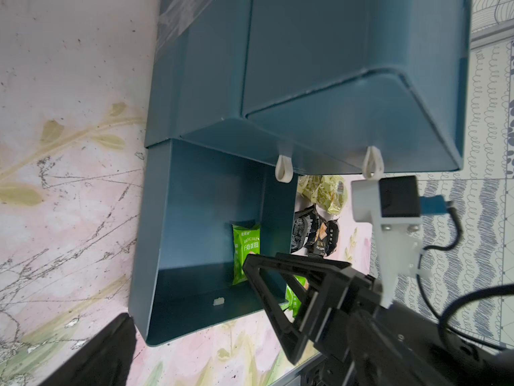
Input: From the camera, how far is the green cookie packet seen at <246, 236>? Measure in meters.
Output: Approx. 0.309 m
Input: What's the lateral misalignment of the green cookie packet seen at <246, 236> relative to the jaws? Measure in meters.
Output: Right: 0.004 m
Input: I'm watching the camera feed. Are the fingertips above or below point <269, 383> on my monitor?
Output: Above
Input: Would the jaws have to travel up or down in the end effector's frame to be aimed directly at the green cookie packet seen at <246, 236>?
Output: Down
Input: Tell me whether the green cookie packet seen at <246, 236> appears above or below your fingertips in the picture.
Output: Above
